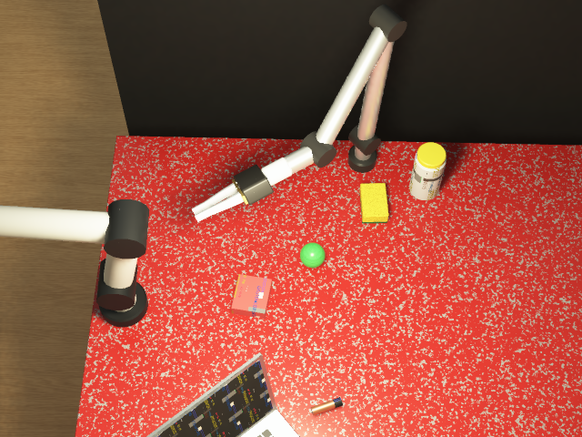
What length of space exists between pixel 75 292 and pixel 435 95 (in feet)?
4.25

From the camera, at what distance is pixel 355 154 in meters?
2.28

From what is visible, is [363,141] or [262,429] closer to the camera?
[262,429]

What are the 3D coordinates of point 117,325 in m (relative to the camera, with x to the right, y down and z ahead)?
(-0.374, 0.231, 2.084)

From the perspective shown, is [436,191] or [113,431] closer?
[113,431]

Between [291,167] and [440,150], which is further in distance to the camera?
[440,150]

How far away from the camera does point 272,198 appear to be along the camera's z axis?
7.432 ft

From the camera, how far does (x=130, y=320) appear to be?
2072 mm

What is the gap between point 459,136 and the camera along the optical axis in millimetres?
2564

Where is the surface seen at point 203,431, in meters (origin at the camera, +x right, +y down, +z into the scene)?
(-0.168, 0.407, 1.850)

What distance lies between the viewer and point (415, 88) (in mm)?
2397

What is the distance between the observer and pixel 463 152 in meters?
2.34

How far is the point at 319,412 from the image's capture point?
1.99 metres

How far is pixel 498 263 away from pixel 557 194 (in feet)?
0.80

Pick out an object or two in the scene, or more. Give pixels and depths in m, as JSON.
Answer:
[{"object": "sponge", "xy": [374, 203], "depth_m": 2.222}, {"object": "box", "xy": [251, 296], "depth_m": 2.104}]

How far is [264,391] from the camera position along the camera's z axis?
6.283 ft

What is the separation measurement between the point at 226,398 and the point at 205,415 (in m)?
0.05

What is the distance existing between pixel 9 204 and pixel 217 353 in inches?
53.96
